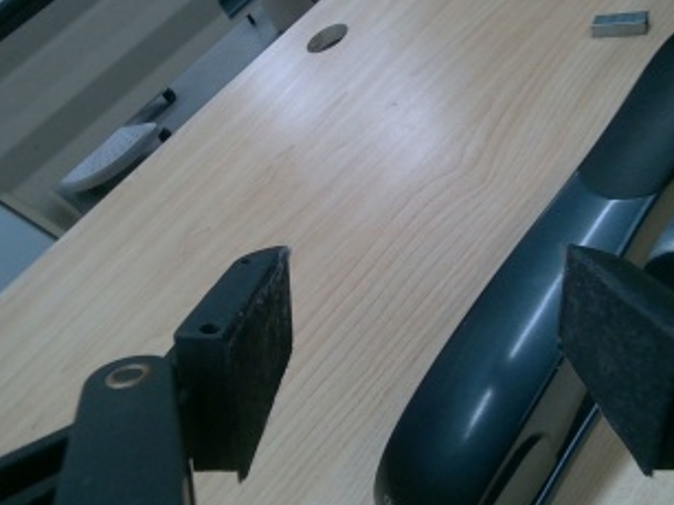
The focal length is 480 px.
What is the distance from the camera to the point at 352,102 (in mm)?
413

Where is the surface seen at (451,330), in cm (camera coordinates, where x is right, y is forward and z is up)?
(6.0, 24.7, -4.1)

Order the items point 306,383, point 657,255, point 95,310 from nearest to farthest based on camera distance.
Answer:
point 657,255 → point 306,383 → point 95,310

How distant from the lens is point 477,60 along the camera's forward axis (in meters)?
0.367

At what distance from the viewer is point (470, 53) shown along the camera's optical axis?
0.376 metres

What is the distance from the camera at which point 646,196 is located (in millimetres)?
138

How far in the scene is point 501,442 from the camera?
0.455 feet

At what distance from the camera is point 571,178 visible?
155mm

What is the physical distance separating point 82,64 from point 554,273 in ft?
4.755

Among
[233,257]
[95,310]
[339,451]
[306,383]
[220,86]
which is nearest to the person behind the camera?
[339,451]

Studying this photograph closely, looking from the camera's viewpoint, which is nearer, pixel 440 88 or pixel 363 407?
pixel 363 407

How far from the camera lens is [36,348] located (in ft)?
1.360

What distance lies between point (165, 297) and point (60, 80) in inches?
46.10

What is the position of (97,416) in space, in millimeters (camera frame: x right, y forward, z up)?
(-30, 62, -20)

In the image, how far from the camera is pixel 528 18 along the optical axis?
1.210 ft

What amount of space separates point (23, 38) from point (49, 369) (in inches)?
44.47

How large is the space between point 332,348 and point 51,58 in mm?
1314

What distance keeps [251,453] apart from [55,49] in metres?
1.453

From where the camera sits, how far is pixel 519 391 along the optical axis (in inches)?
5.49

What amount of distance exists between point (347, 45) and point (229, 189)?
0.195m

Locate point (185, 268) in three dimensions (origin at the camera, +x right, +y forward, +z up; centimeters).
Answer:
(-11.7, 38.2, -1.3)

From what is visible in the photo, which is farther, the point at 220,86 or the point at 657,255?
the point at 220,86

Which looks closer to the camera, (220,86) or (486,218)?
(486,218)
